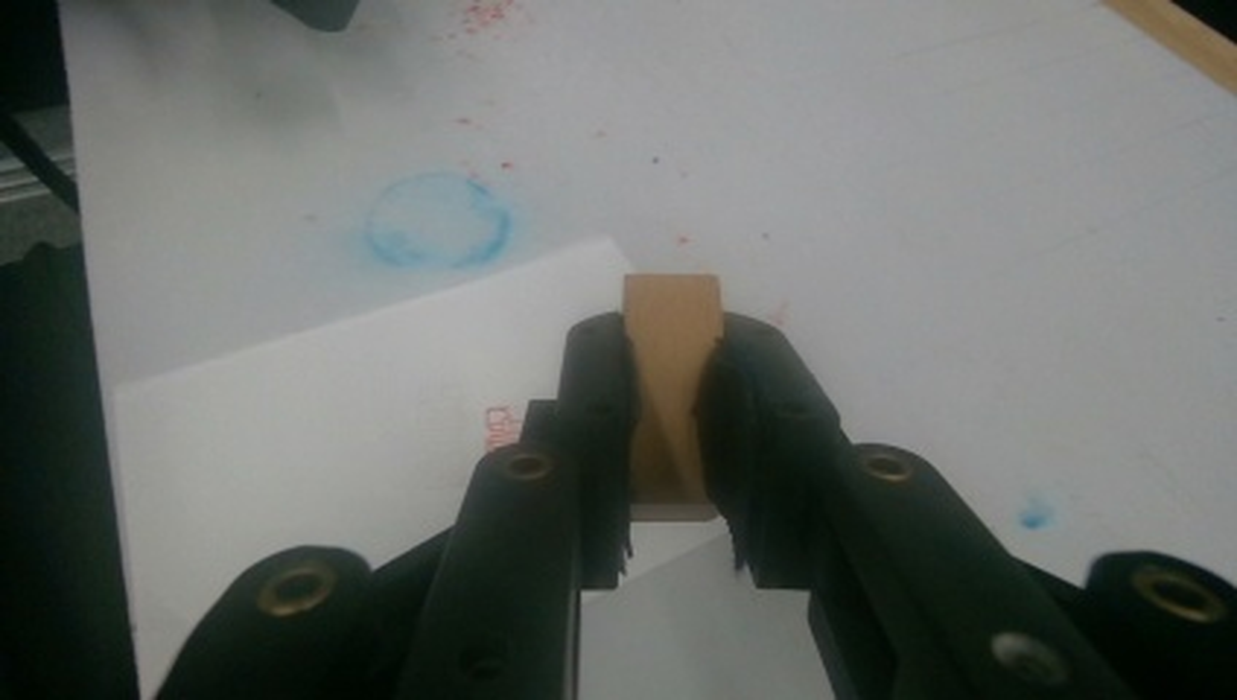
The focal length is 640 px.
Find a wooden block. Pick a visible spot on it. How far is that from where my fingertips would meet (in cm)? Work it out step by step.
Where the fingertips would meet: pixel (667, 386), depth: about 11.2 cm
Wooden block: pixel (672, 383), depth: about 9.6 cm
Ahead = object depth - fingertip depth = 9.6 - 11.2 = -1.6 cm
Right of the fingertips: about 0.0 cm
Down from the fingertips: about -0.1 cm
Straight-line distance = sqrt(ahead^2 + right^2 + down^2) = sqrt((-1.6)^2 + 0.0^2 + (-0.1)^2) = 1.6 cm
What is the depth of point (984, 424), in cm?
20.0
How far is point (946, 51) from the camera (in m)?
0.311
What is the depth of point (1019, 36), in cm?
32.6
